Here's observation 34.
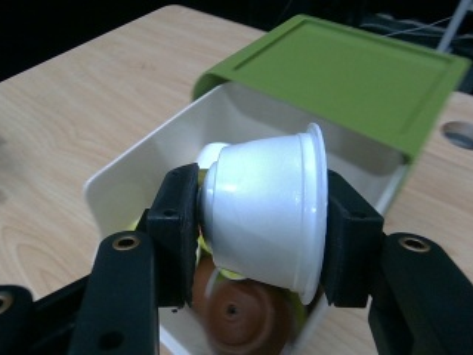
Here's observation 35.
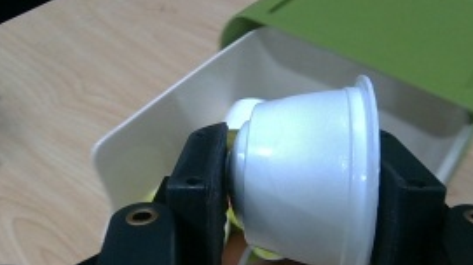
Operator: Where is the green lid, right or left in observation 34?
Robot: right
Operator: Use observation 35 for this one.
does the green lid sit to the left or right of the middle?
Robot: right
